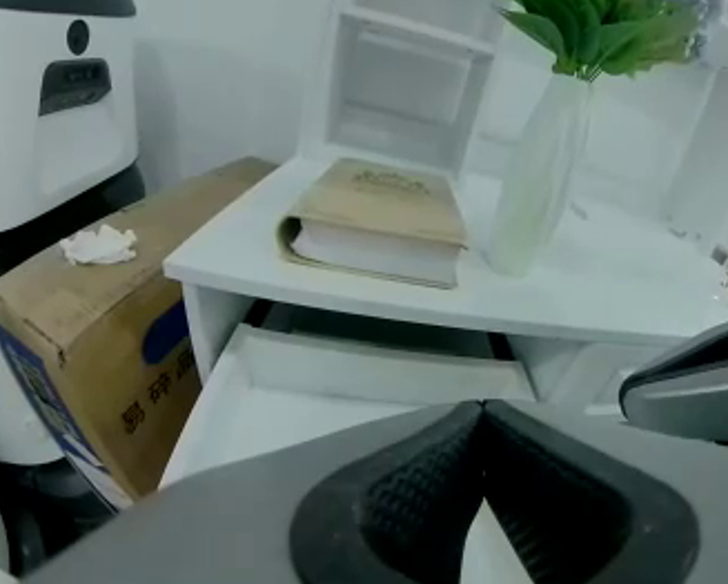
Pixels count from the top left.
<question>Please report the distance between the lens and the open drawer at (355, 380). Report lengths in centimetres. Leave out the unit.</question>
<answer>41.1</answer>
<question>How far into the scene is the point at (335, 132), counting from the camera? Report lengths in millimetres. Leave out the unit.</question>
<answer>697</answer>
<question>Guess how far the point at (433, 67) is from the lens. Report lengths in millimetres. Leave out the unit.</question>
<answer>641</answer>
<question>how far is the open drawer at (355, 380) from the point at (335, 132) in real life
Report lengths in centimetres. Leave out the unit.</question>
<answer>53.3</answer>
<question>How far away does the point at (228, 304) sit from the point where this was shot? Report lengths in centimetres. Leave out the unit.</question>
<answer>37.7</answer>
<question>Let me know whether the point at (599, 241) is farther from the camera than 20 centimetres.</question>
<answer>yes</answer>
